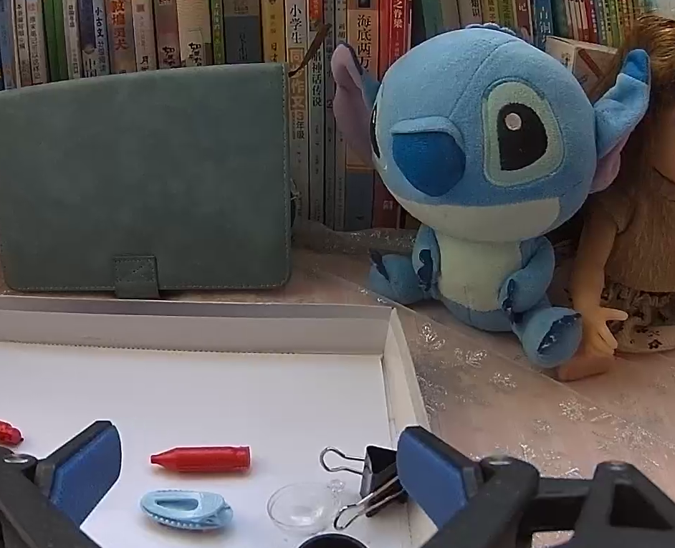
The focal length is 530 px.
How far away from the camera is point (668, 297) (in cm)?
33.9

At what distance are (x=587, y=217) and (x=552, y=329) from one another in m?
0.098

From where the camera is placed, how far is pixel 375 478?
0.691 ft

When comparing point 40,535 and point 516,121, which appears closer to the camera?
point 40,535

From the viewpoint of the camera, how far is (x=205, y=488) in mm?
223

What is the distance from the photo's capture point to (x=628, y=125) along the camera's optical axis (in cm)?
26.5

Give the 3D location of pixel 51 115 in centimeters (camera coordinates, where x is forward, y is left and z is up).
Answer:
(31.0, 18.8, 10.9)

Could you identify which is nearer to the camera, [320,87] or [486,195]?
[486,195]

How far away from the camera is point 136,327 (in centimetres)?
29.5

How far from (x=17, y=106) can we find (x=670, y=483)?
0.470m

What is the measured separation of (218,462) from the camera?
229mm

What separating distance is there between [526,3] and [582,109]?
0.189 m

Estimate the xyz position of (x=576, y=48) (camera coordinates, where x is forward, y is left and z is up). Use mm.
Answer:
(356, -188, 172)

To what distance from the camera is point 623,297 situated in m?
0.344

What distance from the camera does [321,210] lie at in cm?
44.5

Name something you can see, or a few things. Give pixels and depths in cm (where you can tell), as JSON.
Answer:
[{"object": "blue clip", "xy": [186, 511], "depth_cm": 19.9}, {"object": "doll", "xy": [665, 188], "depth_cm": 30.8}, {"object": "clear little dish", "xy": [303, 505]}, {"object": "blue plush", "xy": [479, 160], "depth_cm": 26.5}, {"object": "black binder clip", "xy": [371, 480], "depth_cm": 21.1}]

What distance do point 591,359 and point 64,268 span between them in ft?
1.163

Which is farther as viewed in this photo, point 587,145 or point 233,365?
point 233,365
